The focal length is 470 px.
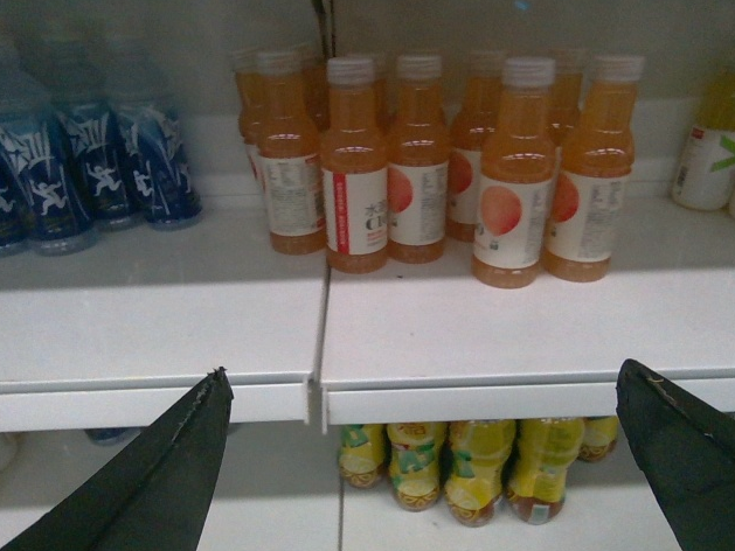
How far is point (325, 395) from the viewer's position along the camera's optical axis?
338 mm

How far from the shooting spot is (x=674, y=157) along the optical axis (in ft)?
1.96

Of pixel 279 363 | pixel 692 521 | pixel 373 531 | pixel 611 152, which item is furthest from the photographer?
pixel 373 531

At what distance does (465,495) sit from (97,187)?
0.54m

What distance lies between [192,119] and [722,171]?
0.63 m

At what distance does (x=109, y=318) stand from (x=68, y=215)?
170mm

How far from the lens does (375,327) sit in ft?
1.30

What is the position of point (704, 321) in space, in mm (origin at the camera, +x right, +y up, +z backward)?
(285, -39, -385)

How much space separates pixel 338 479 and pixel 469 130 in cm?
44.8

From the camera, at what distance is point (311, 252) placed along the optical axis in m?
0.50

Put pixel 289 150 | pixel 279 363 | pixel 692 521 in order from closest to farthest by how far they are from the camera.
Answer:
pixel 692 521, pixel 279 363, pixel 289 150

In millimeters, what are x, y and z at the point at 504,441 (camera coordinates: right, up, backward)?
(136, -167, -458)

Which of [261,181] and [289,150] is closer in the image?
[289,150]

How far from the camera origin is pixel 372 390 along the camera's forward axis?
34.1 centimetres

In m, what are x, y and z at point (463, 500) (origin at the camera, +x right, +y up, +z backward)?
(0.106, -0.250, -0.509)

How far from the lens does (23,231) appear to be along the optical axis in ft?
1.71

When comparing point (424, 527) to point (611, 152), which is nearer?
point (611, 152)

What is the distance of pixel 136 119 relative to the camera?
1.641 feet

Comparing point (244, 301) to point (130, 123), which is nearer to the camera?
point (244, 301)

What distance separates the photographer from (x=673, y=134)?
58.4 centimetres

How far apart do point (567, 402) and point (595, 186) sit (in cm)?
18.6

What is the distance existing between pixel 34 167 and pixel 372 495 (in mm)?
518

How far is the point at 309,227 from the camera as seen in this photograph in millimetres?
487
